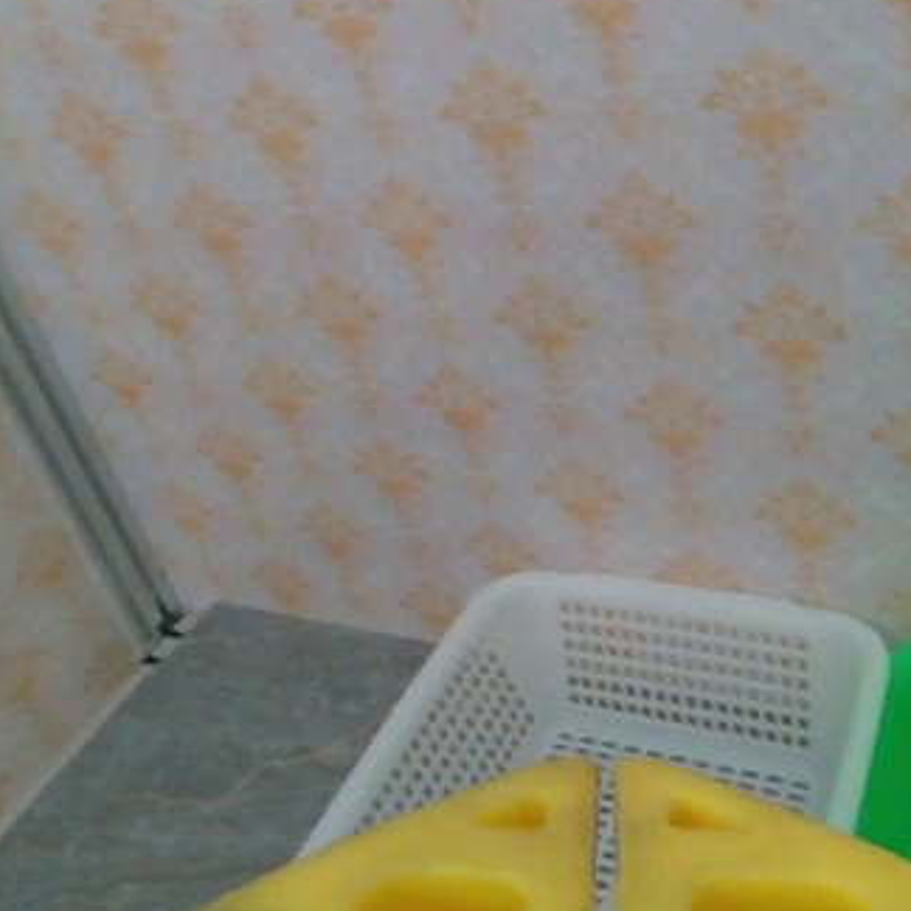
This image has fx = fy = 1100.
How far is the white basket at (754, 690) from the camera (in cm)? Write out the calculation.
Real span ~ 27.7 cm
Opposite edges: (392, 713), (881, 693)
Span in pixels = sqrt((881 - 392)**2 + (713 - 693)**2) = 489 px
Depth = focal length * real span / span in pixels = 1100 * 27.7 / 489 = 62.3 cm
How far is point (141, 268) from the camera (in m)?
0.726
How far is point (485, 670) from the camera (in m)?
0.688
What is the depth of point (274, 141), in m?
0.624
